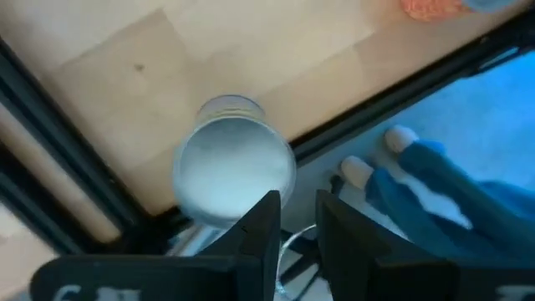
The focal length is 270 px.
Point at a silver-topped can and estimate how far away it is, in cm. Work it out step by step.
Pixel: (233, 167)
Edge pixels: (173, 180), (282, 138)
Apparent size = √((282 - 173)² + (180 - 138)²) = 117 px
Physical size ≈ 6.3 cm
Distance from the camera = focal length · physical size / apparent size = 270 · 6.3 / 117 = 14.5 cm
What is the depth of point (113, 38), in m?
0.200
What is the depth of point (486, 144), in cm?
127.8
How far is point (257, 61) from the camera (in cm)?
22.4
